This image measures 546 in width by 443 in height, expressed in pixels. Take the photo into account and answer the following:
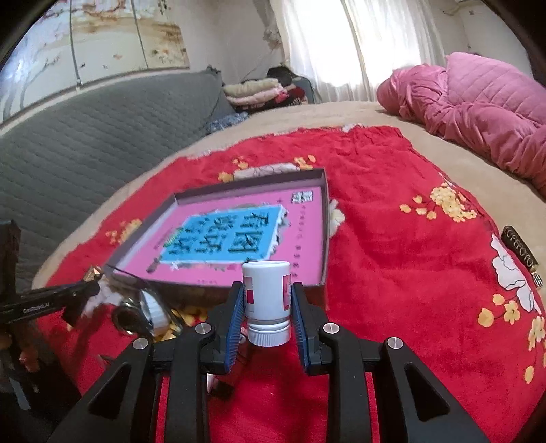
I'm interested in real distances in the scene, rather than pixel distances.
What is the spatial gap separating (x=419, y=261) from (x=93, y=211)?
98.1 centimetres

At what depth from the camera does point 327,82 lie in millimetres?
2091

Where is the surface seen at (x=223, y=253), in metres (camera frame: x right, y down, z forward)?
(-0.055, 0.023, 0.248)

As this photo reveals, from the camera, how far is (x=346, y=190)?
30.6cm

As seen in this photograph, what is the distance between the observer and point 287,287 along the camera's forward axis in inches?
4.11

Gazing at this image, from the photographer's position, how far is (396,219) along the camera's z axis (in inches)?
8.65

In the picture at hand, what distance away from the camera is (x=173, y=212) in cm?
39.0

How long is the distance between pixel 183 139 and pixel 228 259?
1.199m

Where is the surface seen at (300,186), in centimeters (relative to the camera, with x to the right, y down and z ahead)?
(5.0, -7.6, 33.3)

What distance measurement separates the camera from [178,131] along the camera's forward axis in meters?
1.104

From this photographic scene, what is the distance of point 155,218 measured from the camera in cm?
35.4

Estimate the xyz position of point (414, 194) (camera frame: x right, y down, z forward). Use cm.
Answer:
(21.7, -5.8, 25.6)

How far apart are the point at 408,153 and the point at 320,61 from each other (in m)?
2.507

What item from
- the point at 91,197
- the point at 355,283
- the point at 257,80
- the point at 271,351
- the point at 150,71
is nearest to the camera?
the point at 271,351

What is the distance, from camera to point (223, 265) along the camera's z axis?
0.230 m

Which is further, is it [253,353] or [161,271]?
[161,271]

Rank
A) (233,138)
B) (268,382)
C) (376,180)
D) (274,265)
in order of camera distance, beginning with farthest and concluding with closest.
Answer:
1. (233,138)
2. (376,180)
3. (268,382)
4. (274,265)

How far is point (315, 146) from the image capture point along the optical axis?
1.686 ft

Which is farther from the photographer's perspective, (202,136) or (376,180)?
(202,136)

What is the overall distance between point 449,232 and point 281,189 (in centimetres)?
26.1

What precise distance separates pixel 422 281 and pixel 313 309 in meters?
0.136

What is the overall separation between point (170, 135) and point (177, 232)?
40.25 inches

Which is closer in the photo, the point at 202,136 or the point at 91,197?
the point at 91,197
